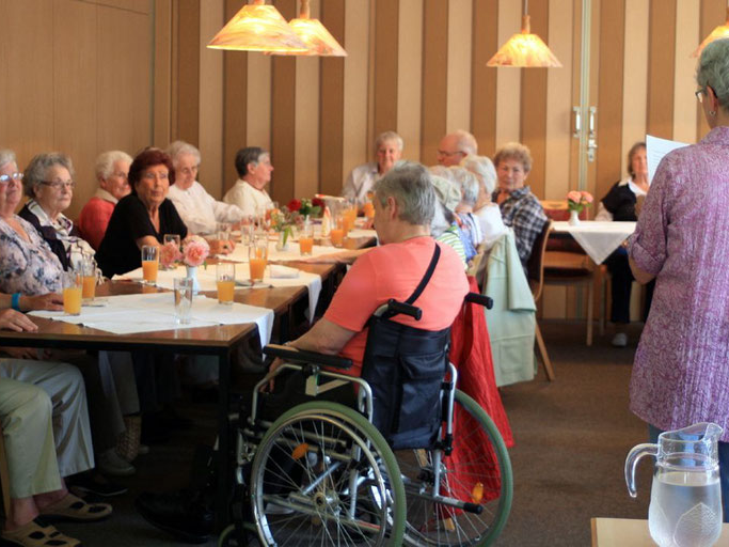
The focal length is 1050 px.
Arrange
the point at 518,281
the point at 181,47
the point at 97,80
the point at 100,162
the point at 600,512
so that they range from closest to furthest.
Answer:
1. the point at 600,512
2. the point at 518,281
3. the point at 100,162
4. the point at 97,80
5. the point at 181,47

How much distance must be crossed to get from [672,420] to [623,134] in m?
6.61

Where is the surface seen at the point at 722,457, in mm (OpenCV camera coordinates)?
(883, 455, 2643)

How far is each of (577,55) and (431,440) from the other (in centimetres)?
627

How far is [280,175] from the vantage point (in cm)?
937

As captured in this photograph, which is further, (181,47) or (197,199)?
(181,47)

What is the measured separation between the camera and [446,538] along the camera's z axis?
3.59 meters

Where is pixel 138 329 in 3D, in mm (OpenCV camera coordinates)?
(-721, 179, 3326)

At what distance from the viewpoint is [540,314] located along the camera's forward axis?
9024mm

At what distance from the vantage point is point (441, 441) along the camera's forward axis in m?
3.34

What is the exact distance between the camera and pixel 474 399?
376 cm

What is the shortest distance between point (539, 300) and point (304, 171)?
234 centimetres

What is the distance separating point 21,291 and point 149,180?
155 cm

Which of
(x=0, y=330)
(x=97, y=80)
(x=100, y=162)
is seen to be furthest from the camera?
(x=97, y=80)

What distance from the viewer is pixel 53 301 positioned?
12.0 ft

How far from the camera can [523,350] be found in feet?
18.4

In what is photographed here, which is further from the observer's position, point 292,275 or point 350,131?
point 350,131

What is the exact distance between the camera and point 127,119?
27.1ft

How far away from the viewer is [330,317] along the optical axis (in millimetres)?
3233

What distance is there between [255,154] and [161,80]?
1.49 m

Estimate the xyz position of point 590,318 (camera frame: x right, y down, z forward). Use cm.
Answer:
(164, 33, 770)

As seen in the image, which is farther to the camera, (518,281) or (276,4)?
(276,4)

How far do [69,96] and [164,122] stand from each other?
198cm
